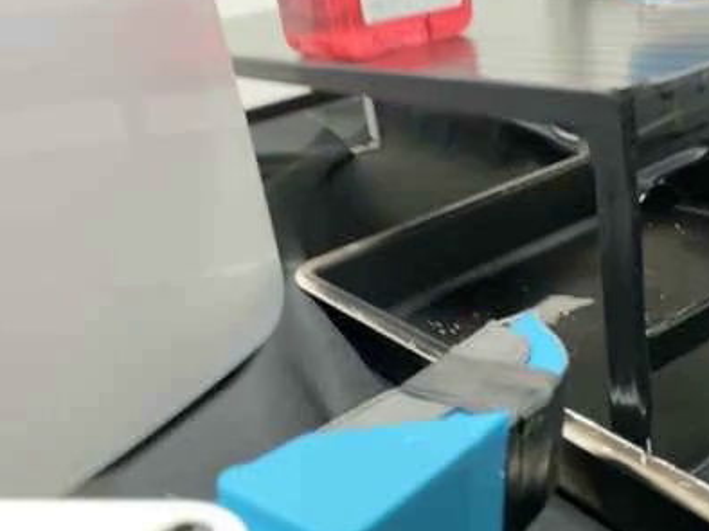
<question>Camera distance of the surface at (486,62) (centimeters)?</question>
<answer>29.5cm</answer>
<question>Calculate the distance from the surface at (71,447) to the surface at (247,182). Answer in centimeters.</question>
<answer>14.4cm</answer>
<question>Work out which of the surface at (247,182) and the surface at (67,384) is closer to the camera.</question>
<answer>the surface at (67,384)</answer>
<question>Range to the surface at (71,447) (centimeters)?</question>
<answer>35.1cm</answer>
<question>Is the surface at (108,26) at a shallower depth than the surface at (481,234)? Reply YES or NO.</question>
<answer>YES</answer>
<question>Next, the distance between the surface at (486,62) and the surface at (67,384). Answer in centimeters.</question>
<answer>21.3cm</answer>
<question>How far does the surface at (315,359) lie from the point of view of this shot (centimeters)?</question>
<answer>38.0cm</answer>
